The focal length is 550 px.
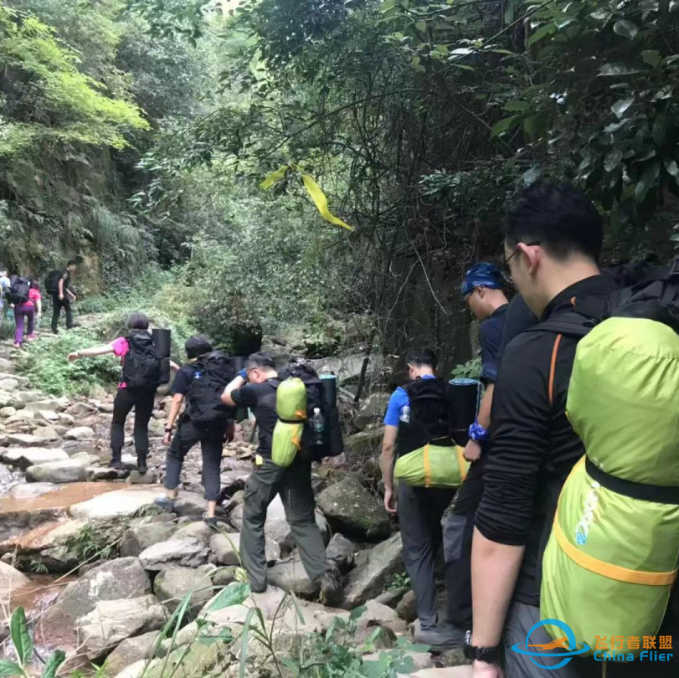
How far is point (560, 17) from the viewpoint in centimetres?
244

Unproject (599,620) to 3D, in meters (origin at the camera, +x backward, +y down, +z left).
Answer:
(-1.02, 0.52, -0.48)

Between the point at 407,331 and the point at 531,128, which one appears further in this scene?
the point at 407,331

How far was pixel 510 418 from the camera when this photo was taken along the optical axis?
4.27 ft

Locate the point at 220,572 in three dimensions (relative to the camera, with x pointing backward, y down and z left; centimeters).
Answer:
(-409, 173, 88)

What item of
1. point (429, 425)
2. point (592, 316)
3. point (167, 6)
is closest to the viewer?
point (592, 316)

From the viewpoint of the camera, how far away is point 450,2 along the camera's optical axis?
379cm

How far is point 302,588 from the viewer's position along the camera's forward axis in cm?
412

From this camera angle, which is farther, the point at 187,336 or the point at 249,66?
the point at 187,336

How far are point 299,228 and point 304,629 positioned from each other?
25.4 ft

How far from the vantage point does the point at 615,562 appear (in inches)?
39.6

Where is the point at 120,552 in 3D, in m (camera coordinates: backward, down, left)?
(-5.01, 1.94, 1.98)

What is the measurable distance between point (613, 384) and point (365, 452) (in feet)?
19.0

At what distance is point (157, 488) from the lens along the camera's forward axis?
6402 millimetres

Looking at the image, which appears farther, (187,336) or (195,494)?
(187,336)

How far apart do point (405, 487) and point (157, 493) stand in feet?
11.8

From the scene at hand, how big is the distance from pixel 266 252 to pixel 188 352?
5.86 meters

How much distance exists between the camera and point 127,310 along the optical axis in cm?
1439

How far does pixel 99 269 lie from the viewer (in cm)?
1738

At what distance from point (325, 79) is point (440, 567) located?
486 centimetres

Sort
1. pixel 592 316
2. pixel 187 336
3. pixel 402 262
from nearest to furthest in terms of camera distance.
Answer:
pixel 592 316 < pixel 402 262 < pixel 187 336

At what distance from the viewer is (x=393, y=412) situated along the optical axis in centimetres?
380

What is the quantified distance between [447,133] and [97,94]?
40.1 ft
